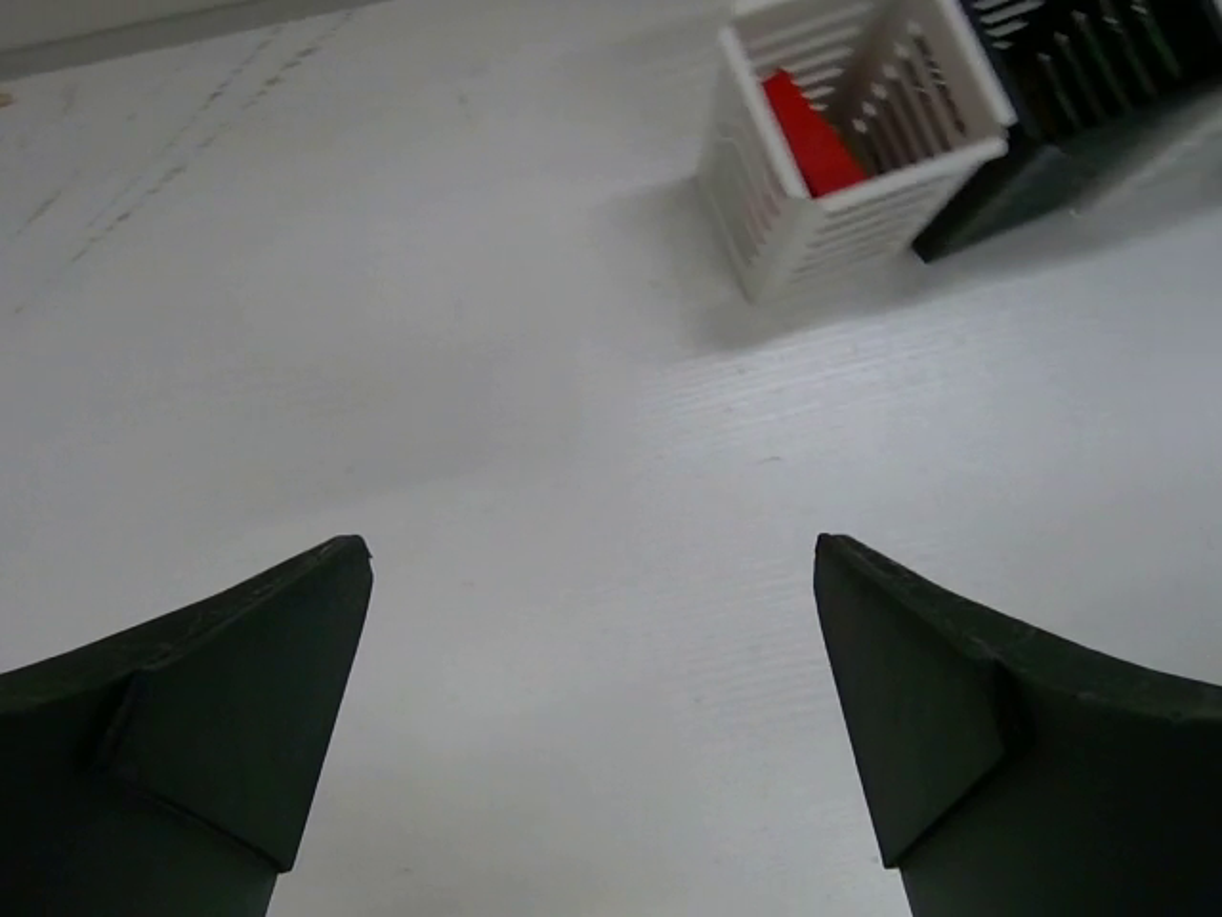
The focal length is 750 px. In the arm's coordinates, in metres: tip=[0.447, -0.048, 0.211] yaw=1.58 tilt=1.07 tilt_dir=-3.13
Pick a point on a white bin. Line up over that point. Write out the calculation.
White bin: pixel (898, 71)
Spot straight below the gripper: (607, 580)
Gap right in the image ≈ 0.122 m
Gap up in the image ≈ 0.202 m
Image right, in the arm's axes = (cos(yaw), sin(yaw)) = (cos(1.58), sin(1.58)) = (-0.009, 1.000)
Image up, in the arm's axes = (-sin(yaw), cos(yaw)) = (-1.000, -0.009)
Move = gap right * image right + gap up * image up = 0.122 * (-0.009, 1.000) + 0.202 * (-1.000, -0.009) = (-0.203, 0.120) m
New position = tip + move = (0.447, -0.048) + (-0.203, 0.120) = (0.244, 0.072) m
Length of the move = sqrt((-0.203)^2 + 0.120^2) = 0.236 m
Lined up before moving (within 0.02 m)? 0.236 >= 0.02, so no
